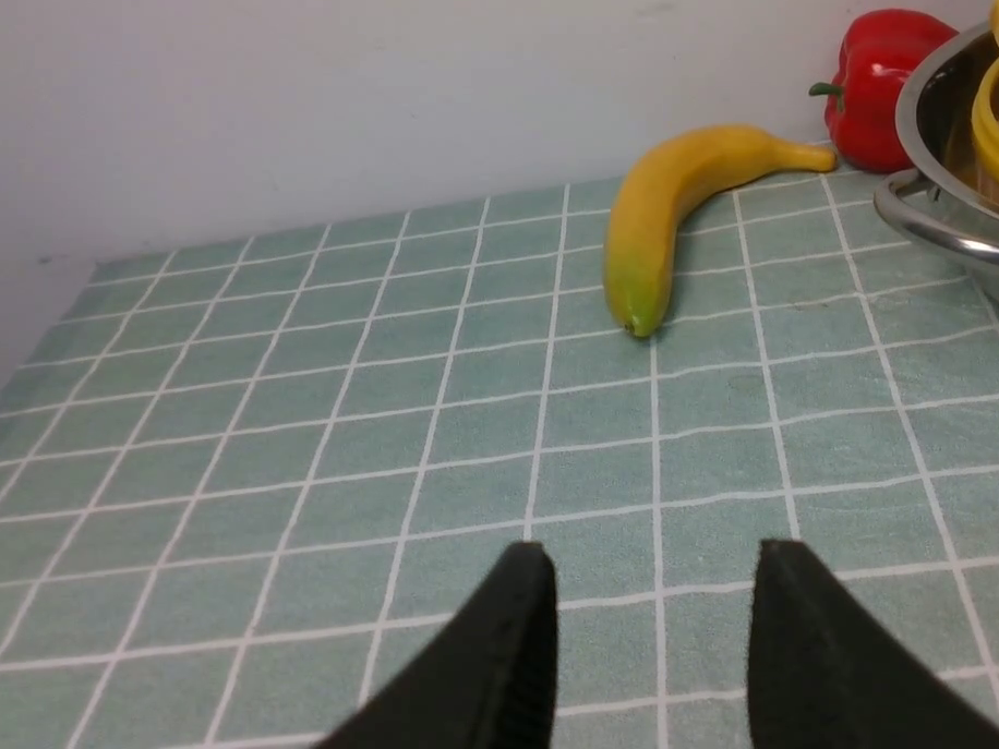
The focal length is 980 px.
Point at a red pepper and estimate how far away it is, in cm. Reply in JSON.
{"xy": [897, 36], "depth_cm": 48.2}
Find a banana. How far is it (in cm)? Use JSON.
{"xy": [718, 156], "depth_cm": 50.3}
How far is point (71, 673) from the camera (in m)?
0.325
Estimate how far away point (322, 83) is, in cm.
51.5
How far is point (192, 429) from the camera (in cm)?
42.3
